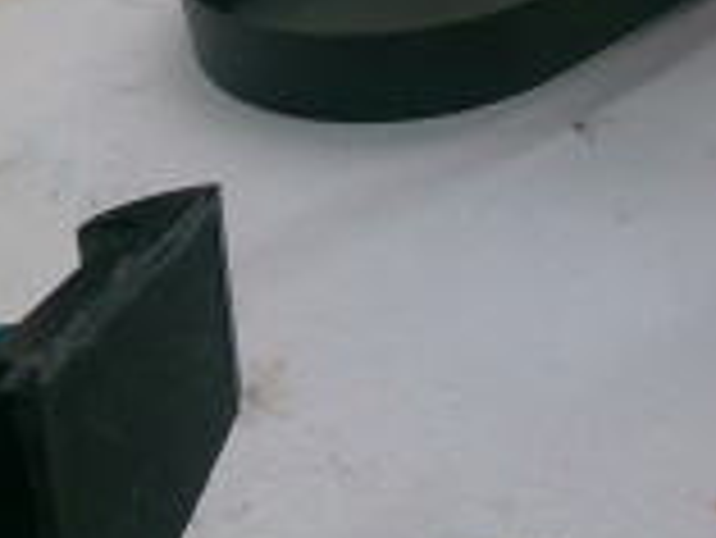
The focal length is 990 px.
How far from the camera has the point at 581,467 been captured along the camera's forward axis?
195 mm

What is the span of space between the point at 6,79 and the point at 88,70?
2.8 centimetres

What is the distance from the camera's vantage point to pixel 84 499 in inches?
3.00

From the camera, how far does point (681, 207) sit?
0.252m

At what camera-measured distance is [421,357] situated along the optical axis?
0.741ft

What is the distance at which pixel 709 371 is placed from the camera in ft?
0.683

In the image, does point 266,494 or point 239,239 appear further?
point 239,239

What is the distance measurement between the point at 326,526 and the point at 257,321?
2.56 inches

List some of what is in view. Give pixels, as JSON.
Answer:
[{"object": "black oval tray", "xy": [462, 6]}]

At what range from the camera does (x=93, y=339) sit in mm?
78

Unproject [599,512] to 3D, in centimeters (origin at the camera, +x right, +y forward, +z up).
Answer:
(4.6, 18.5, -4.7)

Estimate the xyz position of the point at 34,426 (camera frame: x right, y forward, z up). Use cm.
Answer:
(-2.1, 7.1, -1.1)

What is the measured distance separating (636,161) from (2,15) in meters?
0.259

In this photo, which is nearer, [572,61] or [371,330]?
[371,330]

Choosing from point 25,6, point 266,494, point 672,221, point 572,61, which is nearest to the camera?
point 266,494

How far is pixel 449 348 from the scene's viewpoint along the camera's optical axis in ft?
0.745

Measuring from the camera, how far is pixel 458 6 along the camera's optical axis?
0.349 m

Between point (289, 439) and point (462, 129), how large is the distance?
0.121 m
